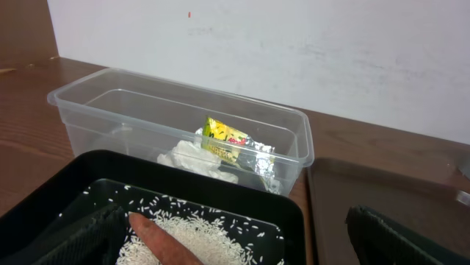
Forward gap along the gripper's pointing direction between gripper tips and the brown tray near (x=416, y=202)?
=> 21.6 centimetres ahead.
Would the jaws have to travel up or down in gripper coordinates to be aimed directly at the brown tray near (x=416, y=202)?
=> Go down.
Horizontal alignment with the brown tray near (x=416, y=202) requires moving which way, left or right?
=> Going by the photo, right.
